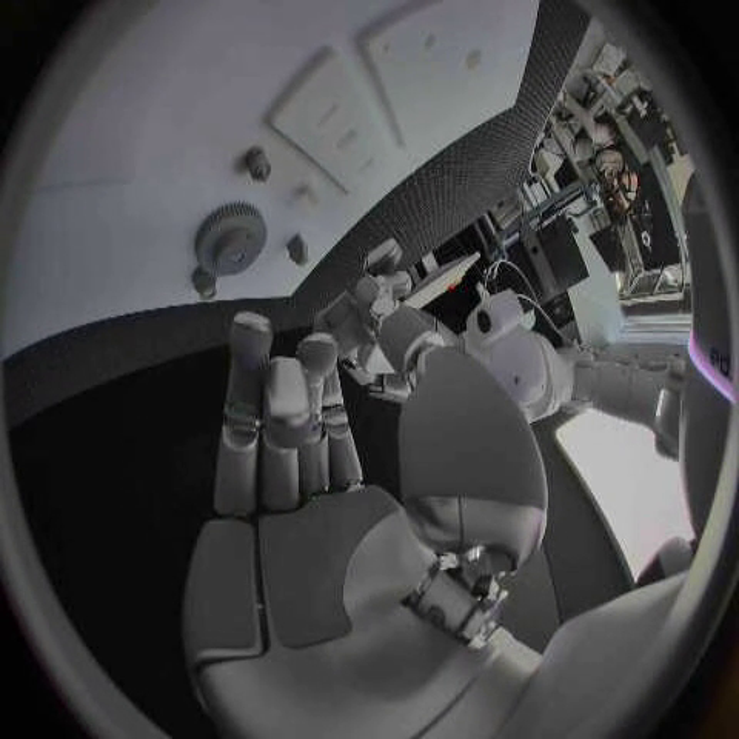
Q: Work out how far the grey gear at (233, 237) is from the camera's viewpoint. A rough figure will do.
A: The grey gear at (233, 237) lies at roughly 13 cm from the camera.
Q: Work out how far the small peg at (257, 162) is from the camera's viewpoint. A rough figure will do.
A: The small peg at (257, 162) lies at roughly 9 cm from the camera.
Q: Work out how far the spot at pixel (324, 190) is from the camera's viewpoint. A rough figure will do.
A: The spot at pixel (324, 190) lies at roughly 16 cm from the camera.
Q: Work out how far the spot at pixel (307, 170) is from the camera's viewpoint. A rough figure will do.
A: The spot at pixel (307, 170) lies at roughly 13 cm from the camera.
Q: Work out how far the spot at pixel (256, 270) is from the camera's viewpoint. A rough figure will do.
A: The spot at pixel (256, 270) lies at roughly 21 cm from the camera.
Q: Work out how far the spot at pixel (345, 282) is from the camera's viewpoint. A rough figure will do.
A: The spot at pixel (345, 282) lies at roughly 44 cm from the camera.
